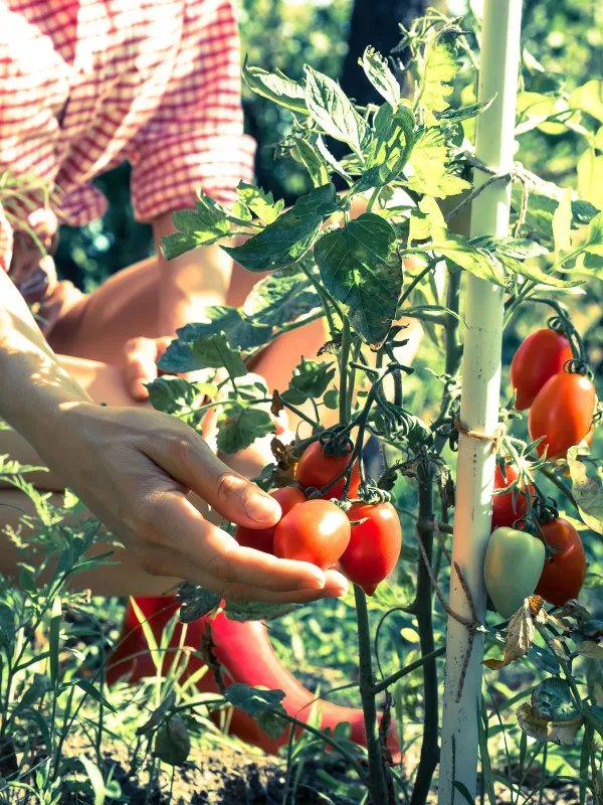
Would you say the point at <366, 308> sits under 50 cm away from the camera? no
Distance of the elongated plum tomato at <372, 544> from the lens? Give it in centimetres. 85.9 cm
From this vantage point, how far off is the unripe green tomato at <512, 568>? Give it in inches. 33.6 in
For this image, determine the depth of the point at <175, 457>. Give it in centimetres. 85.2 cm
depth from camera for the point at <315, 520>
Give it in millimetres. 815 mm
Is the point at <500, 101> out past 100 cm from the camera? no
